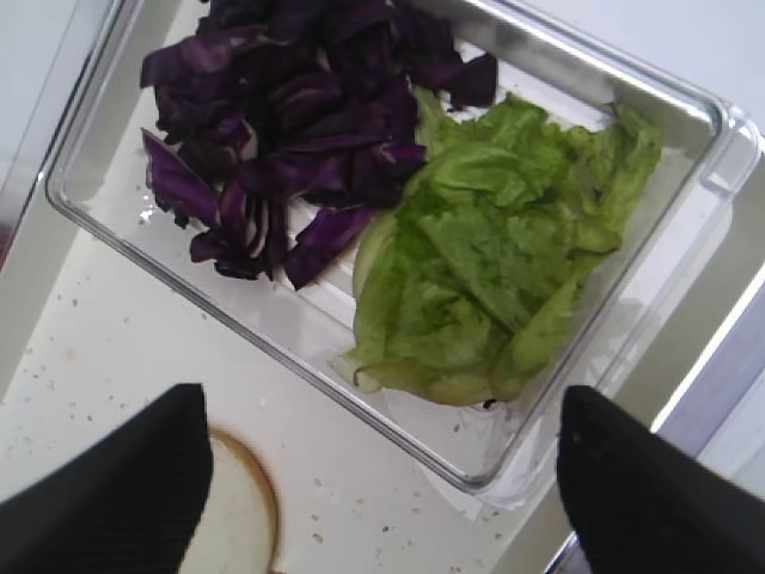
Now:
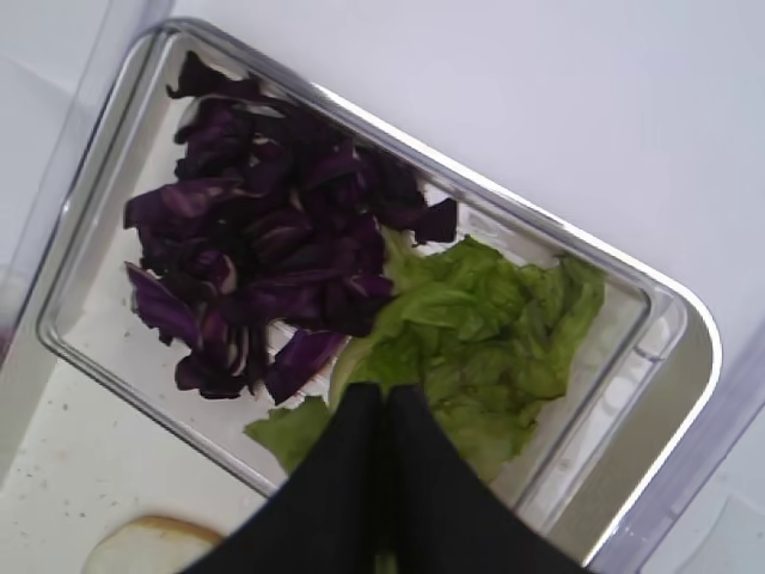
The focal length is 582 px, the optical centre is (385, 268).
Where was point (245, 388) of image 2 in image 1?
[263, 273]
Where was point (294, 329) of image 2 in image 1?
[317, 208]
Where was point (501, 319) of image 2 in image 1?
[544, 183]
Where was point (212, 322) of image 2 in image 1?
[230, 196]
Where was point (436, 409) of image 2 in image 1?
[470, 283]
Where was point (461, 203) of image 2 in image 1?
[502, 61]
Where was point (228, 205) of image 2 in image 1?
[252, 59]
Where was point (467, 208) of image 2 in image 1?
[509, 66]
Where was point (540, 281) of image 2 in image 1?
[589, 144]
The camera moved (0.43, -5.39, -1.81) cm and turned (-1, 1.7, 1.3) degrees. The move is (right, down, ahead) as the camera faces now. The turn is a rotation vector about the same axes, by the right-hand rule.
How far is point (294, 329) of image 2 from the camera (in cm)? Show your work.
Same point in image 1: (317, 208)
Lens distortion: small
Without the rotation = (317, 208) rotated by (1, -1.7, -1.3) degrees = (298, 199)
Parallax in y = 199 − 329 = -130 px
Pixels from centre = 199 − 268 = -69 px
Depth = (focal length × move down − pixels from centre × move ahead) ÷ parallax = (582 × (-5.39) − (-69) × (-1.81)) ÷ (-130) = (-3136.98 − 124.89) ÷ (-130) = -3261.87 ÷ (-130) = 25.1 cm
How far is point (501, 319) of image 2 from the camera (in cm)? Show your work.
Same point in image 1: (544, 183)
Lens distortion: small
Without the rotation = (544, 183) rotated by (1, -1.7, -1.3) degrees = (524, 170)
Parallax in y = 170 − 319 = -149 px
Pixels from centre = 170 − 268 = -98 px
Depth = (focal length × move down − pixels from centre × move ahead) ÷ parallax = (582 × (-5.39) − (-98) × (-1.81)) ÷ (-149) = (-3136.98 − 177.38) ÷ (-149) = -3314.36 ÷ (-149) = 22.2 cm
